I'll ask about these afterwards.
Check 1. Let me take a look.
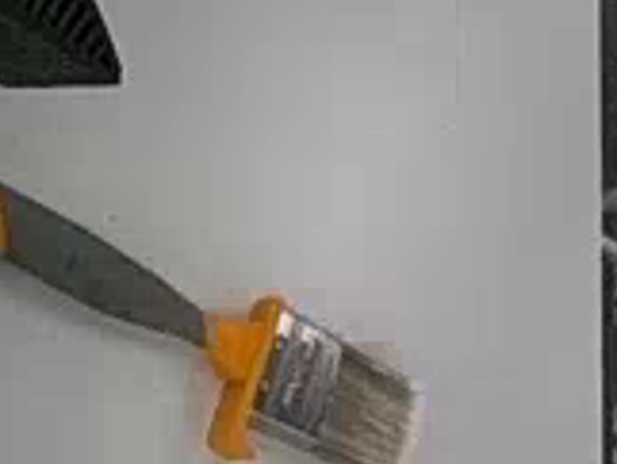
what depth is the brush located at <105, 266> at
Close to 29.9cm.
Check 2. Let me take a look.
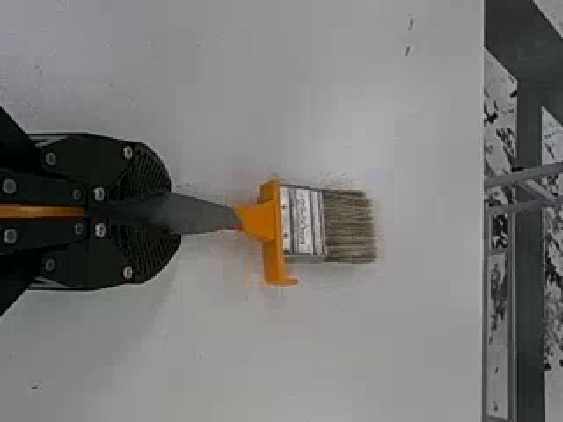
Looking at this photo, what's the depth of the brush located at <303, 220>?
Depth: 25.0cm.
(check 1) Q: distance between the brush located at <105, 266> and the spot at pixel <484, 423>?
My estimate is 22.2cm.
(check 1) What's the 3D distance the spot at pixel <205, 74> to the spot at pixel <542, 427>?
26.3cm or so.
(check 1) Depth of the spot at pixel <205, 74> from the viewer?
The depth is 36.5cm.
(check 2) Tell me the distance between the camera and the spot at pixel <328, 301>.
Approximately 27.2cm.
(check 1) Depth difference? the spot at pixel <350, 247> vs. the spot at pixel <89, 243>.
9.5cm farther.
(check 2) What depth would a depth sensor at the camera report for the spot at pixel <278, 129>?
The camera is 27.3cm from the spot at pixel <278, 129>.
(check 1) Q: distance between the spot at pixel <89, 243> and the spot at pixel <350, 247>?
Around 13.4cm.
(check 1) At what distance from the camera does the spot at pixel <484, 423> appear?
Approximately 42.4cm.
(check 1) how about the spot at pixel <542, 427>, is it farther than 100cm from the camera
No
